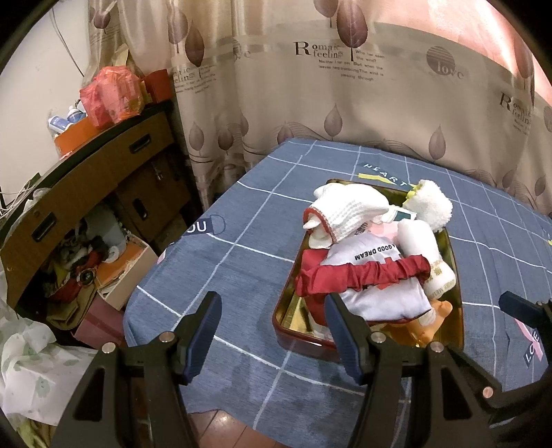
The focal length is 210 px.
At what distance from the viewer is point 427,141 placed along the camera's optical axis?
0.37m

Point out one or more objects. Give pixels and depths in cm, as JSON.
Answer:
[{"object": "wooden cabinet", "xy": [93, 179], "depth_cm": 43.4}, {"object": "leaf-printed curtain", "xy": [345, 103], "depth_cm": 41.7}]

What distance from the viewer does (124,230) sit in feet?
2.50

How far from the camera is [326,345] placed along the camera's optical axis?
0.14 metres

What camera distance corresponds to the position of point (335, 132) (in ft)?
1.61

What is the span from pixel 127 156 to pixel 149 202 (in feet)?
0.68

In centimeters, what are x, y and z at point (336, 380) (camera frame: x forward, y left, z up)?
(15.0, -5.7, -12.7)

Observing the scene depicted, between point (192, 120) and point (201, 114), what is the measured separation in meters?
0.03

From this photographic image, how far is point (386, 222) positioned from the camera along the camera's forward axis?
0.21 meters

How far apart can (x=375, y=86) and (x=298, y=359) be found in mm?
524

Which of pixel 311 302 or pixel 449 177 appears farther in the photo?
pixel 449 177

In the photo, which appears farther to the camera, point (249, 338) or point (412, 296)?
point (249, 338)

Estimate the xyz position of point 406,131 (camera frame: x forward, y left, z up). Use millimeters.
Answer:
(383, -321, 252)

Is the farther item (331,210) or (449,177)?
(449,177)

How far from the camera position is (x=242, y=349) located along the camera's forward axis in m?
0.18

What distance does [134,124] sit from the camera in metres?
0.51

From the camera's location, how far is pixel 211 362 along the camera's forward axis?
173 millimetres

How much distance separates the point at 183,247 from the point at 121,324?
0.72 metres
